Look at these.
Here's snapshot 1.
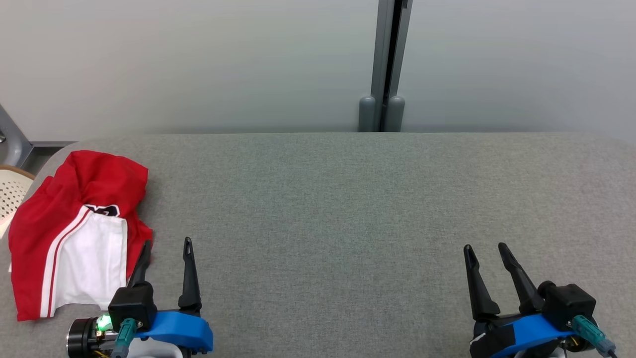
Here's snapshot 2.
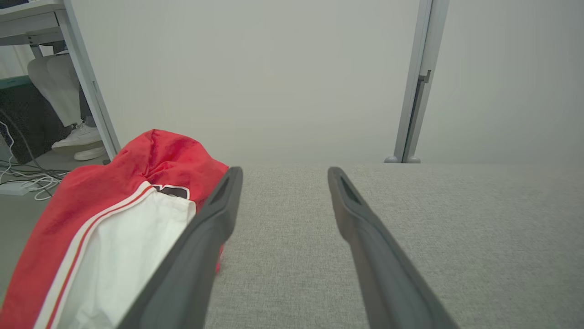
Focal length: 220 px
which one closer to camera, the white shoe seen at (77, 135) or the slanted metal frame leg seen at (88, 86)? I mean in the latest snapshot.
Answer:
the slanted metal frame leg
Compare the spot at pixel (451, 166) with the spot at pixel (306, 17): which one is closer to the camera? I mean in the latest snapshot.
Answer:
the spot at pixel (451, 166)
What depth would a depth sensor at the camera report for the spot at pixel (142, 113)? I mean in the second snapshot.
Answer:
about 74.3cm
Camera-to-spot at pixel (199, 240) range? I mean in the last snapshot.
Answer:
about 6.7cm
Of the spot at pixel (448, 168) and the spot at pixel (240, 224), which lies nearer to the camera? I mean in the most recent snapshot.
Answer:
the spot at pixel (240, 224)
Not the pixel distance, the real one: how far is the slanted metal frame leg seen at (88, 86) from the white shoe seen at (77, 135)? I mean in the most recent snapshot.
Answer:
about 79.9cm
